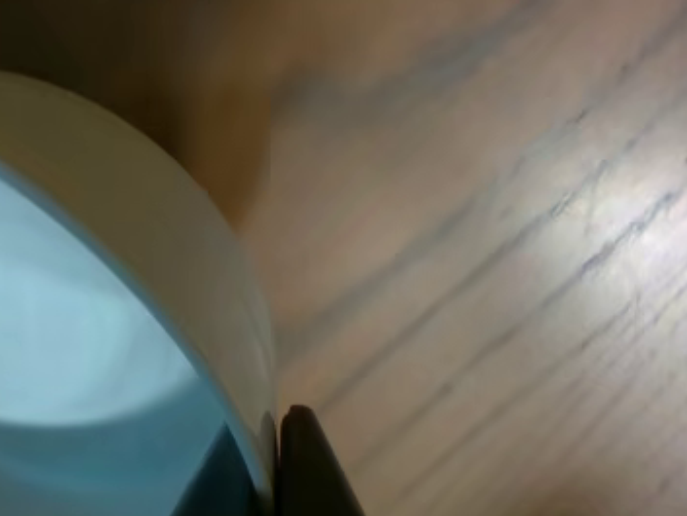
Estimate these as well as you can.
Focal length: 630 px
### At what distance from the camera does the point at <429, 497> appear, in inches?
7.7in.

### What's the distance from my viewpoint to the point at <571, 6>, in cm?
12.5cm.

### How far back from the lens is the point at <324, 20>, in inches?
5.0in.

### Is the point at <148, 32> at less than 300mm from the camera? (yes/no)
Yes.

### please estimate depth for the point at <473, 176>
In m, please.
0.143m.

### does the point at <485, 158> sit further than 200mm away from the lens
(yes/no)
No.

